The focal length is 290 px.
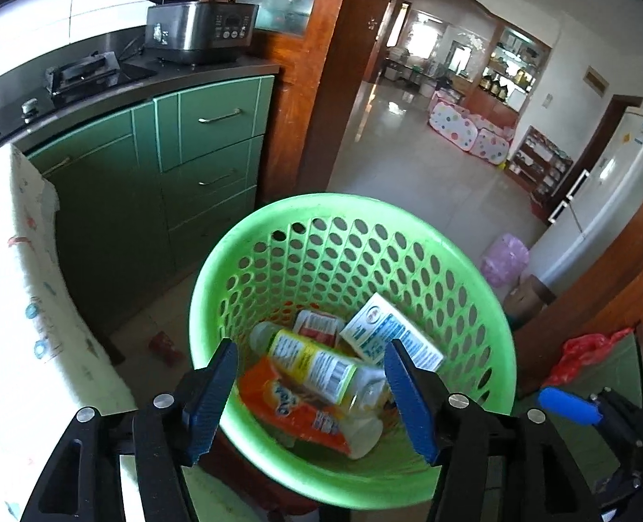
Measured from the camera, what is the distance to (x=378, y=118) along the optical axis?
2871 mm

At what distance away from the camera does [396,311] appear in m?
0.301

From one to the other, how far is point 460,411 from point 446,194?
7.556 ft

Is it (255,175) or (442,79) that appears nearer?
(255,175)

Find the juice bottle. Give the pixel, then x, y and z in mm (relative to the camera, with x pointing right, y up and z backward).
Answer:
(319, 366), at (-2, -87, -226)

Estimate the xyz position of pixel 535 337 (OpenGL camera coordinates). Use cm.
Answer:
(81.4, -27.9, -83.3)

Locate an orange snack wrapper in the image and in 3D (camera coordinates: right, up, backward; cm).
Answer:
[295, 411], at (-1.8, -10.4, -17.7)

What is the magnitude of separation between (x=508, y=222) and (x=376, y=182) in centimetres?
133.8

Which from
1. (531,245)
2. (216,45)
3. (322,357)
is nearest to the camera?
(322,357)

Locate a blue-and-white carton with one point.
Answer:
(392, 332)

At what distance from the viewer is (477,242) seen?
1.762 meters

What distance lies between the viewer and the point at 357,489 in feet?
0.393

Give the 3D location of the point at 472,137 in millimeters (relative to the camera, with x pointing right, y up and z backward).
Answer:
(1818, 1498, -2872)

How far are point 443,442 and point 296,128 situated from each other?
0.940 meters

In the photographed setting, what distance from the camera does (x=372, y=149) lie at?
88.36 inches

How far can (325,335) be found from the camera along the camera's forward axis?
31.9 cm

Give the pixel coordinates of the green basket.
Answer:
(485, 296)

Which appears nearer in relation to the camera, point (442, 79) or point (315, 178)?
point (315, 178)

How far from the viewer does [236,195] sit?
3.187ft

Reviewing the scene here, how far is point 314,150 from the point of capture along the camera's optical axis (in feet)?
3.190

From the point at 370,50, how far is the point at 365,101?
2823 millimetres
